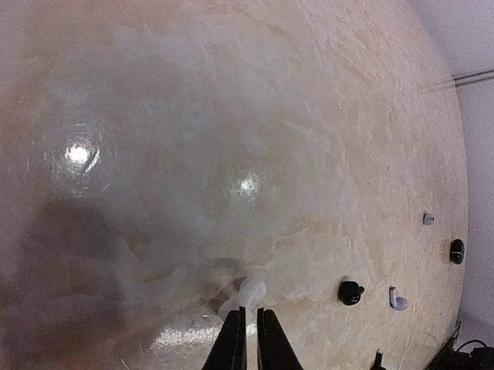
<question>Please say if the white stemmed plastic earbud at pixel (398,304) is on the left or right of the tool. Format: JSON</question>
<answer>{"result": "right"}</answer>
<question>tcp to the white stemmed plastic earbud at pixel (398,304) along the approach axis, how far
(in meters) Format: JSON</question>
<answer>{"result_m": 0.089}</answer>
